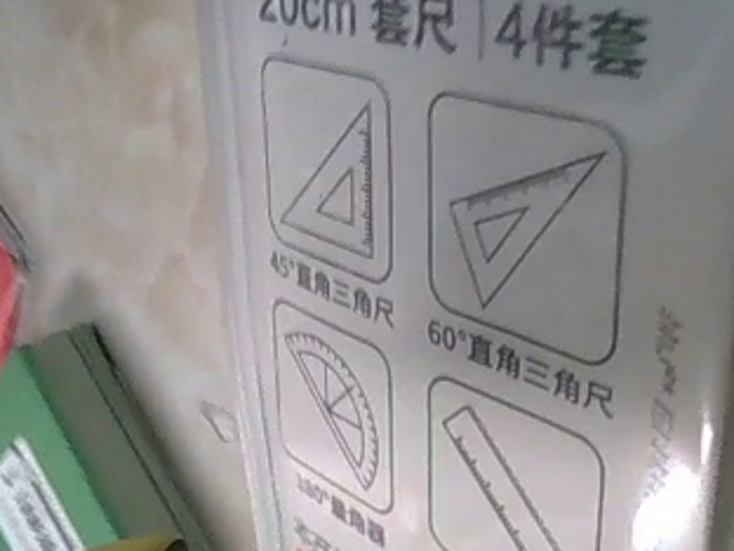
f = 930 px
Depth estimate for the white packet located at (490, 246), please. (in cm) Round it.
10

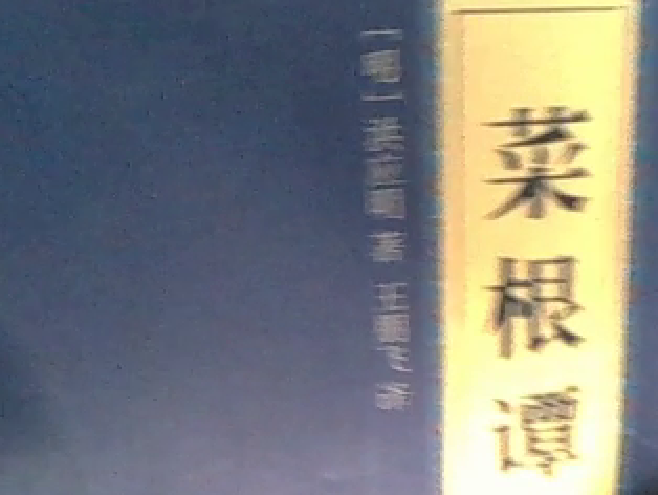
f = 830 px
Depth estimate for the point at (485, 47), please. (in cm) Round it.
12

